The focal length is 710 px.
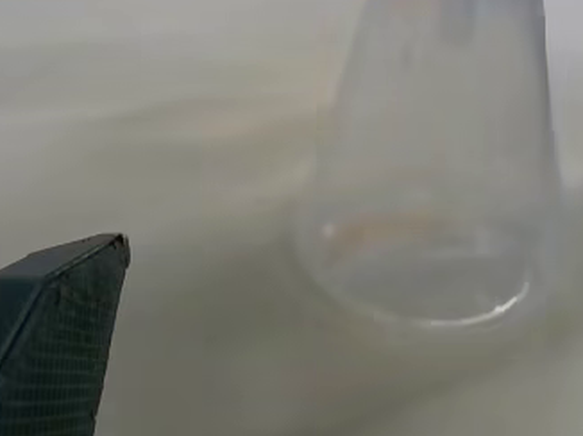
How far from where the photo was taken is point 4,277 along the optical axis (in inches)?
3.05

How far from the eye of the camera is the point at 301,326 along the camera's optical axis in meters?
0.214

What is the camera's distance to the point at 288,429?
0.181 m

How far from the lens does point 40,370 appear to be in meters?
0.070

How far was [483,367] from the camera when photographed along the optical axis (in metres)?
0.197

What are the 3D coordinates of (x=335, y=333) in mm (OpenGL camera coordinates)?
(13, -35, -210)

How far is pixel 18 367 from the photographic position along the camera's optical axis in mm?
66

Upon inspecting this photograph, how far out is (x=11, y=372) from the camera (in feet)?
0.212

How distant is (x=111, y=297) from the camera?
9.7 cm

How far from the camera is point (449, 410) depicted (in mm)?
185
